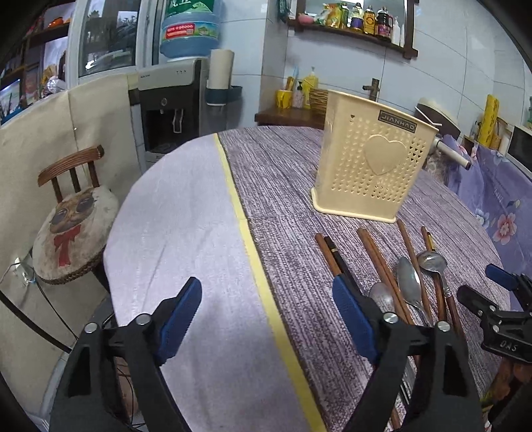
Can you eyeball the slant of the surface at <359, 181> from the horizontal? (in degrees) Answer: About 86°
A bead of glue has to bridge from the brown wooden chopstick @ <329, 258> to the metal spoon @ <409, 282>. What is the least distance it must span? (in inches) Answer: About 2.6 inches
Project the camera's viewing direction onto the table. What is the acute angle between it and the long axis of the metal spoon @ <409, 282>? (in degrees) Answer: About 18°
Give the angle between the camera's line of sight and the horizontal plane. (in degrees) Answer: About 39°
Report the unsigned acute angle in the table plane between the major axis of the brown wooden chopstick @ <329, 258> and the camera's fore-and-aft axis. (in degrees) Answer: About 16°
